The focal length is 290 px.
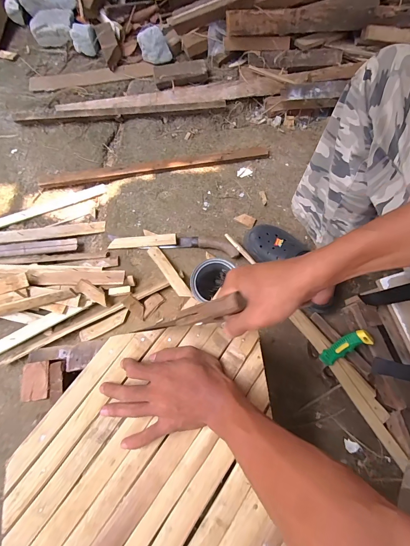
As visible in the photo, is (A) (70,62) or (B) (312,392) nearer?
(B) (312,392)

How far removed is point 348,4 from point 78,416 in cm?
127.8

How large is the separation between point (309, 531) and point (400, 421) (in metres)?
0.564

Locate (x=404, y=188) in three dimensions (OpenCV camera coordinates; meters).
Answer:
(0.294, -0.127, 0.379)

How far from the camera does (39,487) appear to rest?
1.348 feet

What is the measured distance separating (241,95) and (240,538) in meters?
1.027

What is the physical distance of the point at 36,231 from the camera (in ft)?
2.769

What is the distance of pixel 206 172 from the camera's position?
2.729ft

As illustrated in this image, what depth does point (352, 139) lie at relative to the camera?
0.440 metres

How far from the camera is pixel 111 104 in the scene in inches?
35.20

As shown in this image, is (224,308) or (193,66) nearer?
(224,308)

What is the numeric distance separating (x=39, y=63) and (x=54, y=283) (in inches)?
31.83

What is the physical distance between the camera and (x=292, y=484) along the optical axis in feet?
0.781

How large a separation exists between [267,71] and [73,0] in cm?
68.7

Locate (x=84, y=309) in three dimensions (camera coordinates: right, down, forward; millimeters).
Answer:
(-292, 81, 770)

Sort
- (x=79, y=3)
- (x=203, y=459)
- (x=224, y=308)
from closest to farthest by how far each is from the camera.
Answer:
(x=224, y=308) → (x=203, y=459) → (x=79, y=3)

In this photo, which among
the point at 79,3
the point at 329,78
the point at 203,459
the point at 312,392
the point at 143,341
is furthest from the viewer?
the point at 79,3

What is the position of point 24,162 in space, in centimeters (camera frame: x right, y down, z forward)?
(-54.0, -35.1, 91.3)

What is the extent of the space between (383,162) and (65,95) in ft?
3.323

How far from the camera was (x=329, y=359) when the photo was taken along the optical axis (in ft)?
2.107

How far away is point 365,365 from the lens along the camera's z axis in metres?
0.631

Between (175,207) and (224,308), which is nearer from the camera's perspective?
(224,308)

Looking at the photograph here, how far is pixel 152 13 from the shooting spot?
3.051 ft
